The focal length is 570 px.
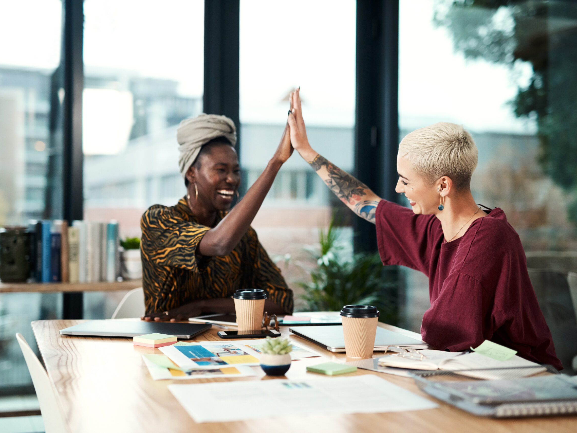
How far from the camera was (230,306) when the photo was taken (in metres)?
2.01

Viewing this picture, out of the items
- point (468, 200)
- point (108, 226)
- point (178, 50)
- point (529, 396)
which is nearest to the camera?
point (529, 396)

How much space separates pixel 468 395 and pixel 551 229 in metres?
2.96

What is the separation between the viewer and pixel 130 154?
368 centimetres

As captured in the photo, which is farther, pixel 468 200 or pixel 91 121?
pixel 91 121

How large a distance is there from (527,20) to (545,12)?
11cm

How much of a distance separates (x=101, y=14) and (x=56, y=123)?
2.43 ft

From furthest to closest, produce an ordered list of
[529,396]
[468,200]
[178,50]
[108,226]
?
[178,50] > [108,226] > [468,200] > [529,396]

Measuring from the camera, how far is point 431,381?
1.09 m

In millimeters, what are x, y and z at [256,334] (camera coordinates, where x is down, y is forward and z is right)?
(328, 1582, -88)

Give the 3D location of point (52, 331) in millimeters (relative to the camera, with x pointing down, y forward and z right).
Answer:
(349, 1712, -713)

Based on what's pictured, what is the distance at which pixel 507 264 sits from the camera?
1510mm

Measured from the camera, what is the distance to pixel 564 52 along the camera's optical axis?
3.58 meters

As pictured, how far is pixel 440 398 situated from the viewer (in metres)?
1.01

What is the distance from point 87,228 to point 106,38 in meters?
1.29

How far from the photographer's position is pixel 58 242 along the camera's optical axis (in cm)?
305

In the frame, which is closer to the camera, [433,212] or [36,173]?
[433,212]

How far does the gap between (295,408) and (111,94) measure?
3068 millimetres

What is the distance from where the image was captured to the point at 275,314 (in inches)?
72.4

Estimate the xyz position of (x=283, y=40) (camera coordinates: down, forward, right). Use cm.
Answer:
(-123, 397, -4)

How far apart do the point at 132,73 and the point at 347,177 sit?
1977mm

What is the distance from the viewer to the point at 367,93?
416 centimetres

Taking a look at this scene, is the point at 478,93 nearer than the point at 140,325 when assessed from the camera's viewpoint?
No
